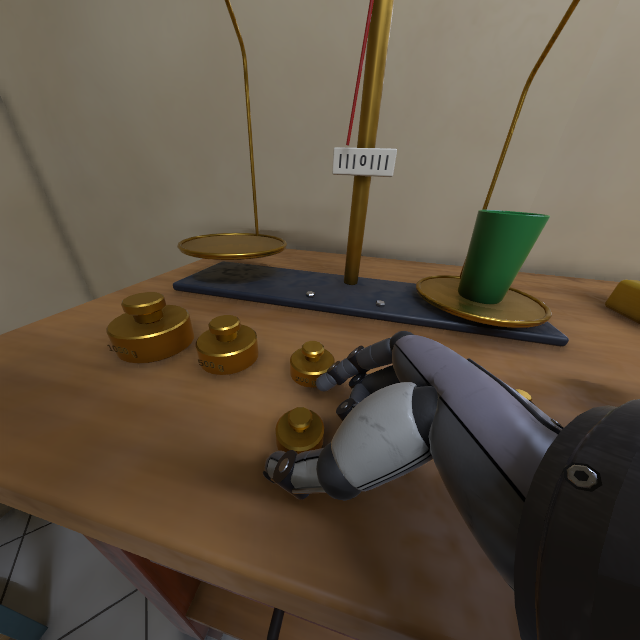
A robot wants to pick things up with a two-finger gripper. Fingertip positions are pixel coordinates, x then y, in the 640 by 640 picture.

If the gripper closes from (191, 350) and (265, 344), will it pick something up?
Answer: Yes

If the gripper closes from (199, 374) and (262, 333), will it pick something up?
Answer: Yes

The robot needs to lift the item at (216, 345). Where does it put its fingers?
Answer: [[184, 359], [268, 343]]

